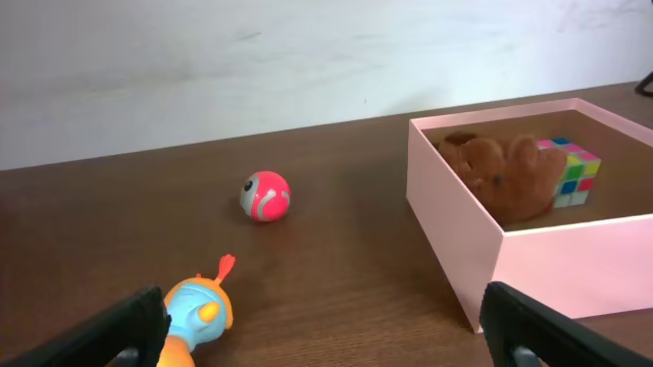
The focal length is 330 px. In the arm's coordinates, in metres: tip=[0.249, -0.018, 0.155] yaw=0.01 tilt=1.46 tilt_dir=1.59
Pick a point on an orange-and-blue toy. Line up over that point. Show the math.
Orange-and-blue toy: pixel (198, 304)
Where the gripper would land: below the image
Error right in the image ≈ -0.108 m
Error up in the image ≈ 0.098 m
Image right, in the arm's axes = (cos(yaw), sin(yaw)) = (cos(0.01), sin(0.01)) = (1.000, 0.010)
Image up, in the arm's axes = (-sin(yaw), cos(yaw)) = (-0.010, 1.000)
Move = error right × image right + error up × image up = -0.108 × (1.000, 0.010) + 0.098 × (-0.010, 1.000) = (-0.109, 0.097) m
Goal = tip + move = (0.249, -0.018) + (-0.109, 0.097) = (0.140, 0.079) m
Distance to move = √((-0.109)² + 0.097²) = 0.146 m
Lined up to begin with (within 0.02 m)? 0.146 ≥ 0.02, so no
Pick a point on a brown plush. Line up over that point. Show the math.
Brown plush: pixel (508, 172)
Where the gripper would land: below the image
Error right in the image ≈ 0.168 m
Error up in the image ≈ 0.213 m
Image right, in the arm's axes = (cos(yaw), sin(yaw)) = (cos(0.01), sin(0.01)) = (1.000, 0.010)
Image up, in the arm's axes = (-sin(yaw), cos(yaw)) = (-0.010, 1.000)
Move = error right × image right + error up × image up = 0.168 × (1.000, 0.010) + 0.213 × (-0.010, 1.000) = (0.166, 0.215) m
Goal = tip + move = (0.249, -0.018) + (0.166, 0.215) = (0.415, 0.197) m
Distance to move = √(0.166² + 0.215²) = 0.272 m
Lined up to begin with (within 0.02 m)? 0.272 ≥ 0.02, so no
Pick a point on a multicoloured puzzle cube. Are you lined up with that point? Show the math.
Multicoloured puzzle cube: pixel (584, 162)
Where the gripper would land: below the image
Error right in the image ≈ 0.250 m
Error up in the image ≈ 0.228 m
Image right, in the arm's axes = (cos(yaw), sin(yaw)) = (cos(0.01), sin(0.01)) = (1.000, 0.010)
Image up, in the arm's axes = (-sin(yaw), cos(yaw)) = (-0.010, 1.000)
Move = error right × image right + error up × image up = 0.250 × (1.000, 0.010) + 0.228 × (-0.010, 1.000) = (0.248, 0.231) m
Goal = tip + move = (0.249, -0.018) + (0.248, 0.231) = (0.497, 0.213) m
Distance to move = √(0.248² + 0.231²) = 0.339 m
Lined up (within 0.02 m)? 0.339 ≥ 0.02, so no
